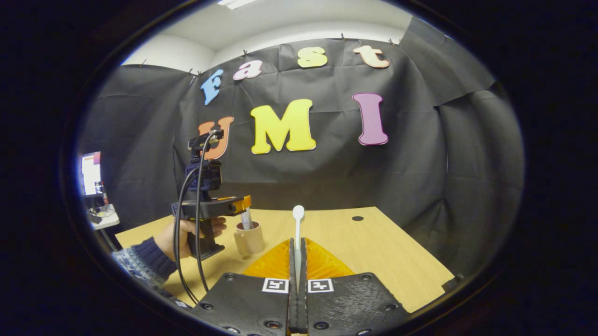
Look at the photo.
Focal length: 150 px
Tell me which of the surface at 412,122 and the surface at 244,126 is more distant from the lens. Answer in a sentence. Between the surface at 412,122 and the surface at 244,126, the one lying at greater depth is the surface at 244,126.
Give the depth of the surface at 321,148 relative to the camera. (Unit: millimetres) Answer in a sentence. The estimated depth of the surface at 321,148 from the camera is 726 millimeters.
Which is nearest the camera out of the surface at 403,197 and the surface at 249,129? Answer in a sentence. Between the surface at 403,197 and the surface at 249,129, the one closer to the camera is the surface at 403,197.
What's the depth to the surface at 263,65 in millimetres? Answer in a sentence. The scene depth at the surface at 263,65 is 792 millimeters.
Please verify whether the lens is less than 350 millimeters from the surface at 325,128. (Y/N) N
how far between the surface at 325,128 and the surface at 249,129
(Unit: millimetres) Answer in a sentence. The Euclidean distance from the surface at 325,128 to the surface at 249,129 measures 440 millimeters.
